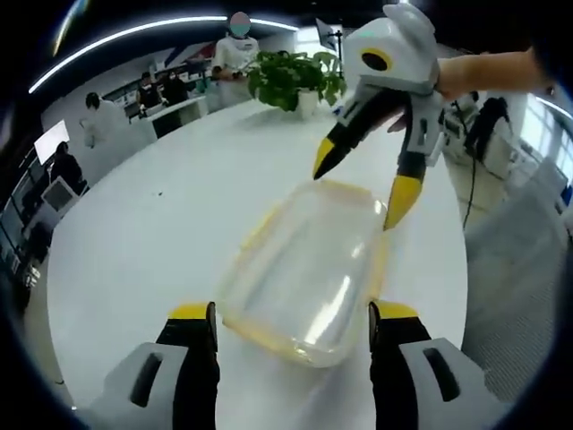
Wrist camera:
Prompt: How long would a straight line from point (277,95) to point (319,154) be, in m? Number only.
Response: 0.544

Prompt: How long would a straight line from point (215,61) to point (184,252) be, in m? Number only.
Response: 1.489

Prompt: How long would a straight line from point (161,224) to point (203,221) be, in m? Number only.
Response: 0.092

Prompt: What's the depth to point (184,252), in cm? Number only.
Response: 23.8

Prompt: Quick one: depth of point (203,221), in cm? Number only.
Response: 28.2

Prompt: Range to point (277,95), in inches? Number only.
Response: 23.4

